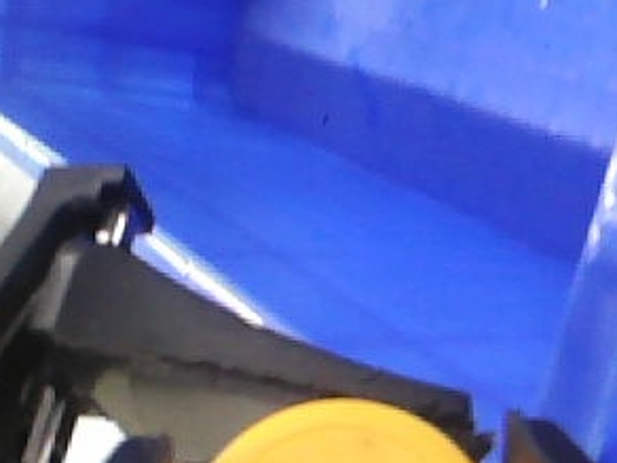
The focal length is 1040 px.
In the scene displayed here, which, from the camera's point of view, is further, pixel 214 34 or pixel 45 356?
pixel 214 34

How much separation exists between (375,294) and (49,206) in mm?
153

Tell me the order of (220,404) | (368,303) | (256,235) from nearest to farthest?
1. (220,404)
2. (368,303)
3. (256,235)

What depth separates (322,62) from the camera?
1.699ft

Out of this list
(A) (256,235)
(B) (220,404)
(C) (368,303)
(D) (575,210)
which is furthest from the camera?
(D) (575,210)

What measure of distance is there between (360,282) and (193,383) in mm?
170

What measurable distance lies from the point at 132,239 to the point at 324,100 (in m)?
0.31

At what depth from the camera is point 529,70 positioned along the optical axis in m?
0.41

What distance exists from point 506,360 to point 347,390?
0.486 ft

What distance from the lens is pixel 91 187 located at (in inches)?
8.11

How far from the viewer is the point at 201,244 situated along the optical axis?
0.34 metres

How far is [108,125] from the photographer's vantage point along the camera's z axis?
1.585 feet

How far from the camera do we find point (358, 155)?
493 millimetres

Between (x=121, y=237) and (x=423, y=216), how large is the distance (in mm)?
236

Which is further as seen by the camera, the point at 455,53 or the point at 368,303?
the point at 455,53

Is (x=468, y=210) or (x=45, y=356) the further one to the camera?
(x=468, y=210)

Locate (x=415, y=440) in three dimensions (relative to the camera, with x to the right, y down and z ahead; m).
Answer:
(0.012, 0.024, 0.118)

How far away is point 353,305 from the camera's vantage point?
31.9 cm

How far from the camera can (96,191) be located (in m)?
0.21

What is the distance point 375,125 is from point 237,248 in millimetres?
158

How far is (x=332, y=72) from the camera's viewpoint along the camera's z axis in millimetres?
511

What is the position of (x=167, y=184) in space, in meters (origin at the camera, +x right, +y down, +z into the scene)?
(-0.054, -0.018, 0.402)

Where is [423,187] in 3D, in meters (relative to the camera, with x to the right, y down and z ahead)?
(0.051, -0.019, 0.455)
